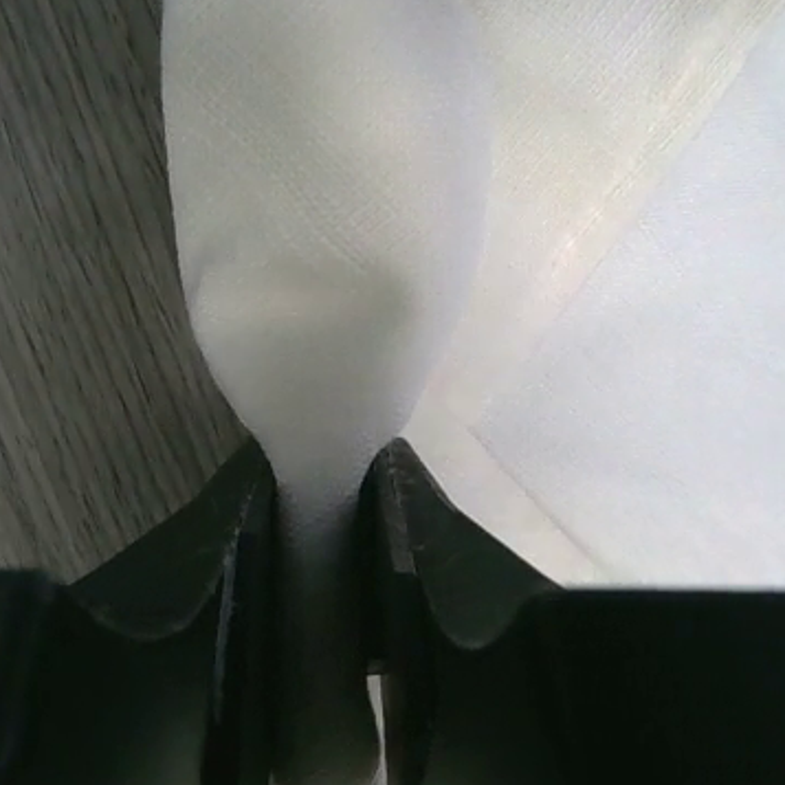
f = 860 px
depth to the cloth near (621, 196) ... 16.6 cm.
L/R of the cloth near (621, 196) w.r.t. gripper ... Right.
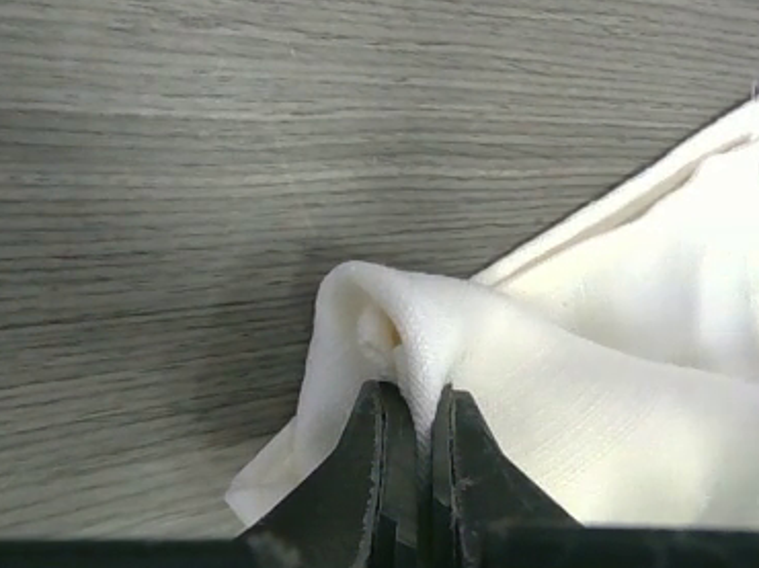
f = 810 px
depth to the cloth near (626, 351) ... 20.5 cm.
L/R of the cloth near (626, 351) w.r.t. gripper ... Right.
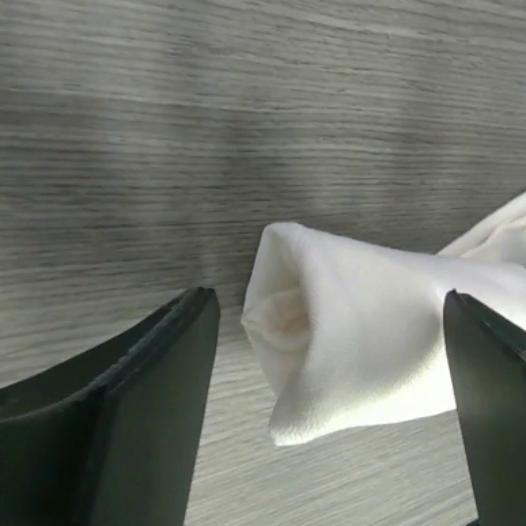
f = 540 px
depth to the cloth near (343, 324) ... 14.1 cm.
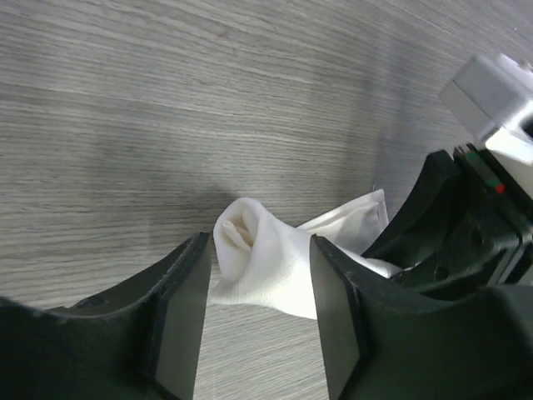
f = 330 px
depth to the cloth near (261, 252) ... 17.2 cm.
